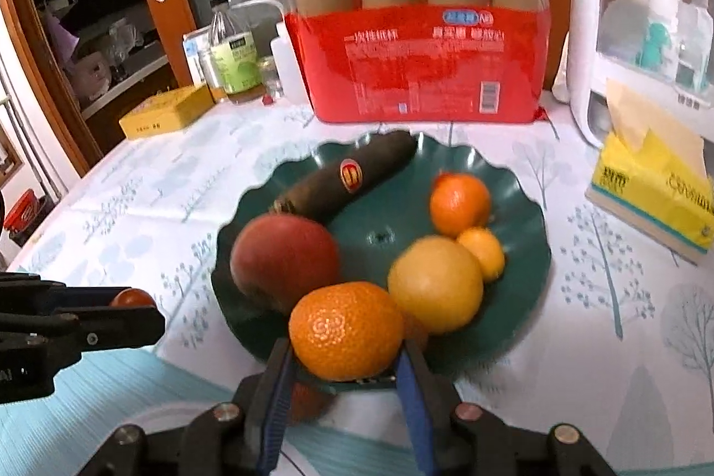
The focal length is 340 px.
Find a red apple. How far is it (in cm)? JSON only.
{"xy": [283, 256], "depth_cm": 17.7}
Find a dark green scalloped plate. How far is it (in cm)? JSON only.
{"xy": [379, 224], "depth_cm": 25.8}
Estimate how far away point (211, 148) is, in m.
0.416
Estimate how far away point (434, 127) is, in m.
0.358
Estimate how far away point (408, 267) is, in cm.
17.7
